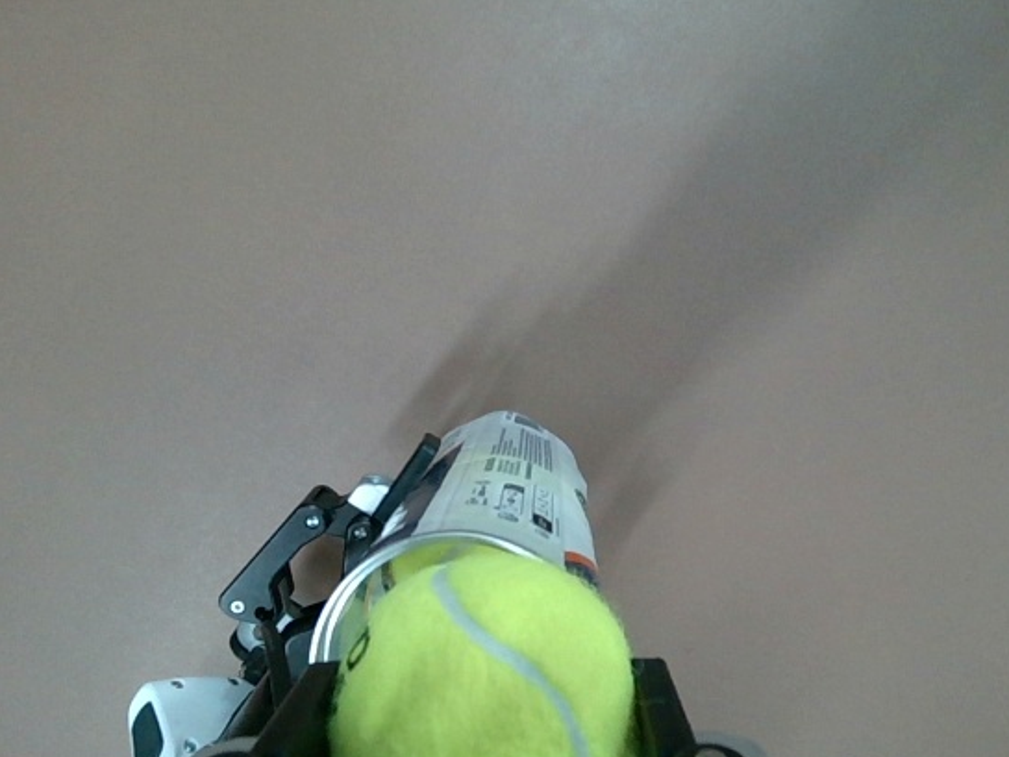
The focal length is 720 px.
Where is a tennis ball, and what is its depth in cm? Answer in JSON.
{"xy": [482, 722], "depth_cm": 12.6}
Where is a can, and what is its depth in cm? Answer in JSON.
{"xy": [502, 485], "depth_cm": 21.4}
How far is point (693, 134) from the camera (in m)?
0.37
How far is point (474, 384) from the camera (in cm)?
40.2
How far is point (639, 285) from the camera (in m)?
0.39
